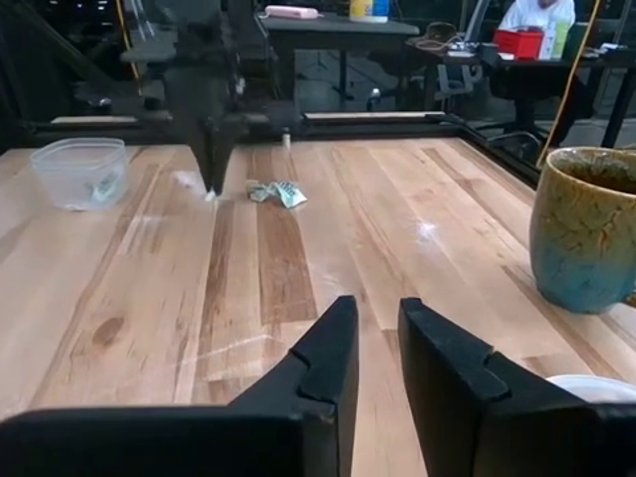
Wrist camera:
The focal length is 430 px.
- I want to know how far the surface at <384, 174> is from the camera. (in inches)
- From the viewpoint of this photo, the surface at <384, 174> is 23.4 inches away.
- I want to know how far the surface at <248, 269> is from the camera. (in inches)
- From the viewpoint of this photo, the surface at <248, 269> is 15.3 inches away.
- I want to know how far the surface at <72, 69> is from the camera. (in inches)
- From the viewpoint of this photo, the surface at <72, 69> is 27.7 inches away.
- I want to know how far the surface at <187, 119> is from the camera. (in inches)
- From the viewpoint of this photo, the surface at <187, 119> is 16.6 inches away.
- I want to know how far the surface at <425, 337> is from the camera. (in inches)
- From the viewpoint of this photo, the surface at <425, 337> is 3.2 inches away.
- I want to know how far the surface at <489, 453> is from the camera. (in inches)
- From the viewpoint of this photo, the surface at <489, 453> is 2.2 inches away.
